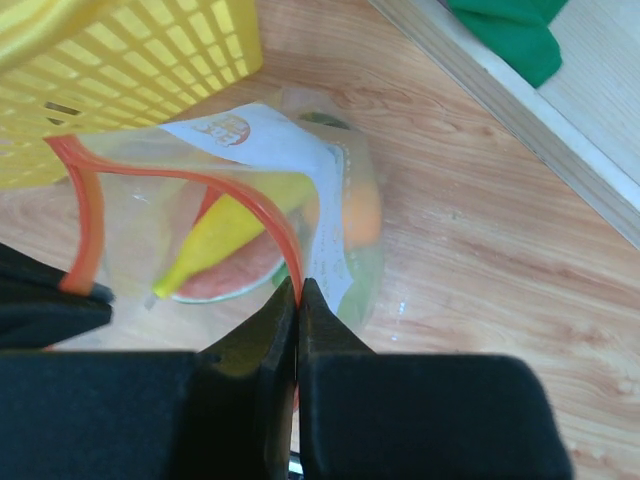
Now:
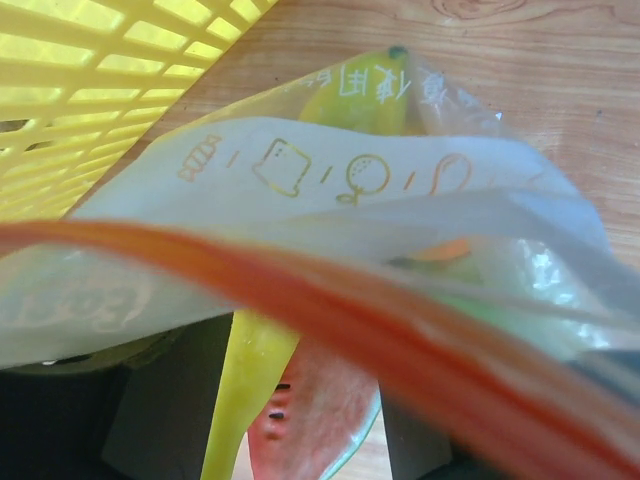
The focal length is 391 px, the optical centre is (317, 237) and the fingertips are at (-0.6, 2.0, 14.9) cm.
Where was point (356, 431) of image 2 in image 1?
[247, 286]
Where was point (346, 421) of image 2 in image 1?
[244, 278]
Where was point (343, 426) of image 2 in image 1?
[241, 280]
